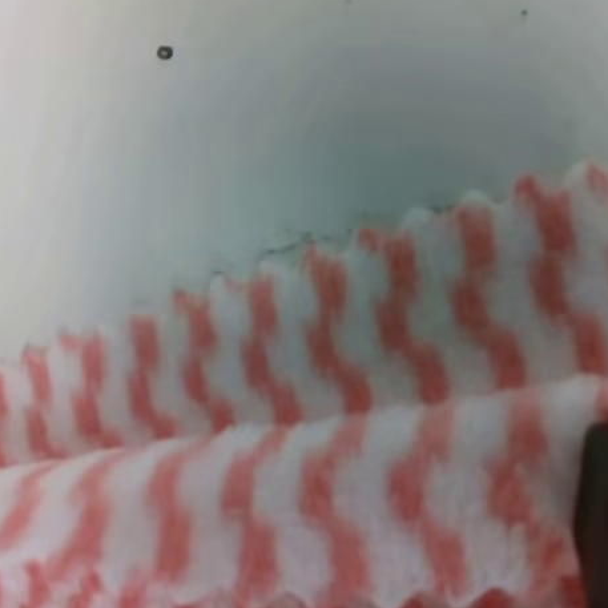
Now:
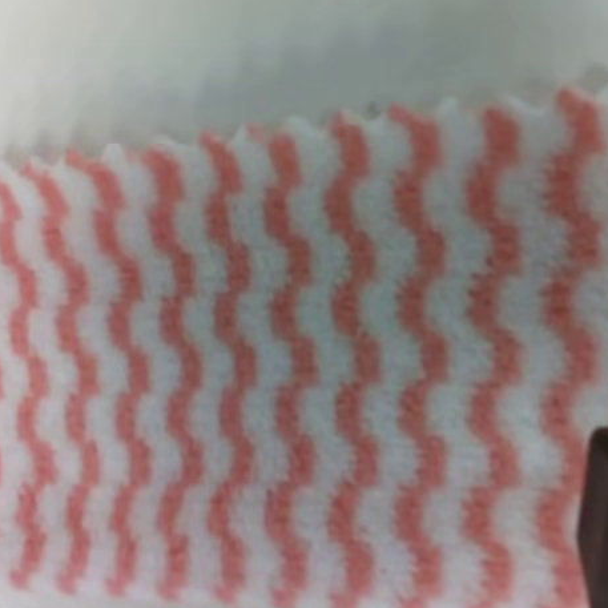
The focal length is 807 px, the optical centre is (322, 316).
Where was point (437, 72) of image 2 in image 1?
[352, 183]
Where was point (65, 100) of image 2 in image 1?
[0, 301]
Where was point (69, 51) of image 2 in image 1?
out of view
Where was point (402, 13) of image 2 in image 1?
[304, 134]
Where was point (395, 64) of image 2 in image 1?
[309, 185]
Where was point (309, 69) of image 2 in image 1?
[225, 212]
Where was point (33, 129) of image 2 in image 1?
out of view
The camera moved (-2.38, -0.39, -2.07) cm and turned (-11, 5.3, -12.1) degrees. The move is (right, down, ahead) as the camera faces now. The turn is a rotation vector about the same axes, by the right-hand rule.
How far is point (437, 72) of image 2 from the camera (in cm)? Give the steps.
Match in image 1: (352, 183)
Lens distortion: small
With the camera's turn undone = (352, 183) rotated by (11, -5.3, 12.1) degrees = (323, 20)
Shift in x = 323 − 437 = -114 px
Pixels from centre = 323 − 322 = 1 px
Depth = (focal length × move right − pixels from centre × move ahead) ÷ shift = (807 × (-2.38) − 1 × (-2.07)) ÷ (-114) = (-1920.66 − (-2.07)) ÷ (-114) = -1918.59 ÷ (-114) = 16.8 cm
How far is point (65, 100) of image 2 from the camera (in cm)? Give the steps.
Match in image 1: (0, 301)
Lens distortion: small
With the camera's turn undone = (0, 301) rotated by (11, -5.3, 12.1) degrees = (-73, 59)
Shift in x = -73 − 65 = -138 px
Pixels from centre = -73 − 322 = -395 px
Depth = (focal length × move right − pixels from centre × move ahead) ÷ shift = (807 × (-2.38) − (-395) × (-2.07)) ÷ (-138) = (-1920.66 − 817.65) ÷ (-138) = -2738.31 ÷ (-138) = 19.8 cm
